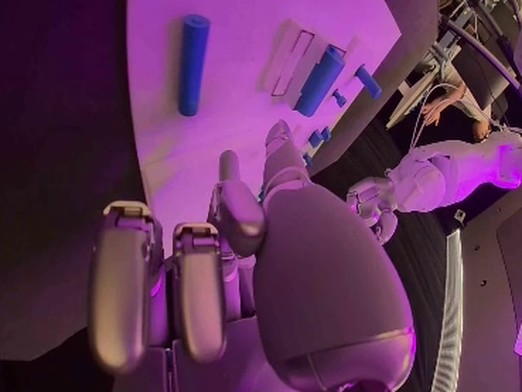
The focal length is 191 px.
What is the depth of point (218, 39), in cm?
10.2
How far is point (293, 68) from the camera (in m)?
0.150
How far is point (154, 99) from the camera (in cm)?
10.3
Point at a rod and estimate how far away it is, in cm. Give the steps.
Position in the image: (192, 65)
Edges: (189, 117), (197, 15)
Apparent size = √((197 − 189)² + (117 − 15)²) = 102 px
Actual size ≈ 5.1 cm
Depth = focal length × actual size ÷ apparent size = 191 × 5.1 ÷ 102 = 9.5 cm
